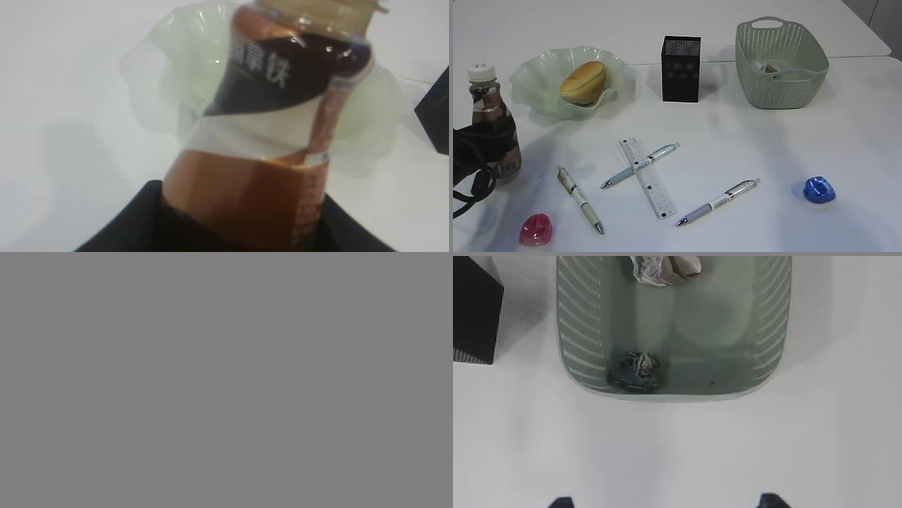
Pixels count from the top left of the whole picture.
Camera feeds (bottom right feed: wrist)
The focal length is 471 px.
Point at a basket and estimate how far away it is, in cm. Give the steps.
Pixel: (572, 293)
Edges: (556, 298), (789, 298)
Span in the image = 789 - 556 = 233 px
True span ~ 15.7 cm
Distance = focal length * true span / span in the image = 471 * 15.7 / 233 = 31.7 cm
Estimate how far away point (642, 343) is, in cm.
40.0
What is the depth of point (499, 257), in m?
0.427
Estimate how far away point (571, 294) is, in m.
0.345
